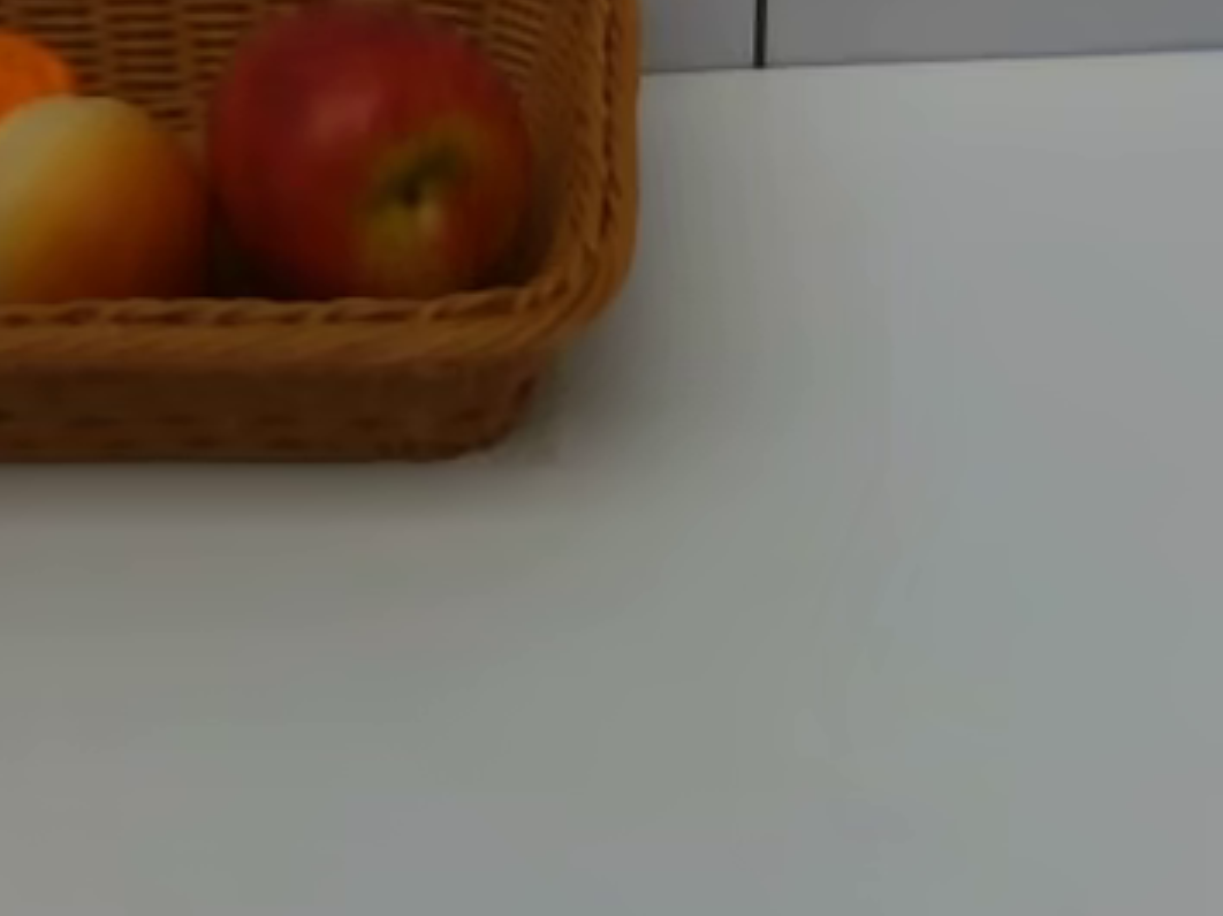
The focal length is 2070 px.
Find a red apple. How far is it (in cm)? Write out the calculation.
Pixel: (371, 153)
Edges: (212, 148), (530, 148)
Size in pixels = 530 - 212 = 318 px
Real size ≈ 8.3 cm
Distance from the camera = focal length · real size / size in pixels = 2070 · 8.3 / 318 = 54.0 cm
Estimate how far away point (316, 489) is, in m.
0.557
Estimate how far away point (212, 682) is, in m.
0.510
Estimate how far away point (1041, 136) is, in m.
0.657
